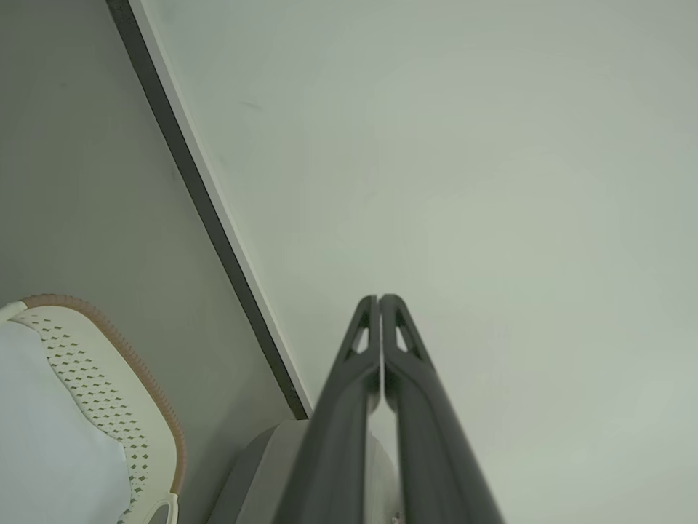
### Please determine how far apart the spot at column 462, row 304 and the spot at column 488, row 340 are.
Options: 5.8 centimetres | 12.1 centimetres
12.1 centimetres

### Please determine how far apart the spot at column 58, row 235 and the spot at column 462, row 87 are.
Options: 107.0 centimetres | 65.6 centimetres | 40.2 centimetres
65.6 centimetres

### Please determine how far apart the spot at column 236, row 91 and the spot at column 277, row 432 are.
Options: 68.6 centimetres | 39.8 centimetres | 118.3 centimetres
68.6 centimetres

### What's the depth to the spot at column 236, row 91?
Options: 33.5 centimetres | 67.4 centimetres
67.4 centimetres

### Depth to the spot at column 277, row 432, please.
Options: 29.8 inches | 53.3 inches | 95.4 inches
29.8 inches

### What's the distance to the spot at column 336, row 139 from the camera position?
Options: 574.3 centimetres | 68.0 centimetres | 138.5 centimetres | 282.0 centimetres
68.0 centimetres

